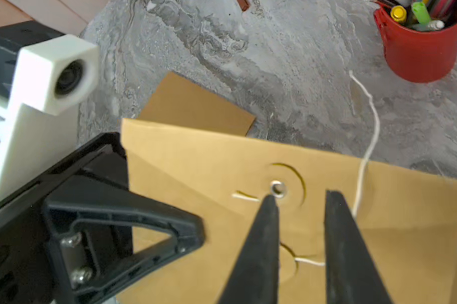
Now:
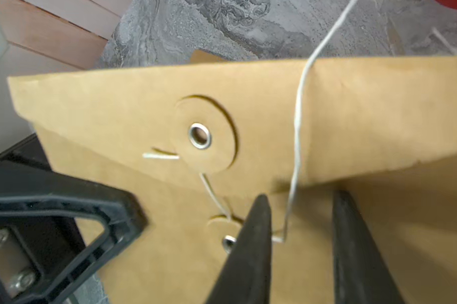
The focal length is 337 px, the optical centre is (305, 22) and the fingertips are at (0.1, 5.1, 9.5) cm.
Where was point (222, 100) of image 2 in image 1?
[300, 171]
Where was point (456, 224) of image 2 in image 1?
[416, 261]
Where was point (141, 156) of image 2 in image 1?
[229, 195]
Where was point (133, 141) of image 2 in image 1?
[223, 183]
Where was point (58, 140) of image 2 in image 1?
[153, 171]
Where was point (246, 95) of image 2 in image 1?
[318, 171]
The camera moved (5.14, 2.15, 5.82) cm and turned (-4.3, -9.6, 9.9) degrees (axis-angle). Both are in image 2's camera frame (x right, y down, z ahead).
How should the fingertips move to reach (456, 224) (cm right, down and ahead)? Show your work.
Match in image 1: (416, 261)
Lens distortion: small
Without the rotation = (416, 261) rotated by (4.3, 9.6, -9.9) degrees = (515, 215)
Disparity in x = 515 − 456 = 59 px
Pixels from centre = 515 − 305 = 210 px
Depth = (focal length × move right − pixels from centre × move ahead) / disparity = (337 × 5.14 − 210 × 5.82) / 59 = (1732.18 − 1222.2) / 59 = 509.98 / 59 = 8.6 cm
Right of the camera ≈ 3.9 cm
Down from the camera ≈ 4.9 cm
Offset = (right, down, depth) − fingertips = (3.9, 4.9, 8.6) − (0.1, 5.1, 9.5) = (3.8, -0.2, -0.9) cm
Is that point where the fingertips would close? maybe
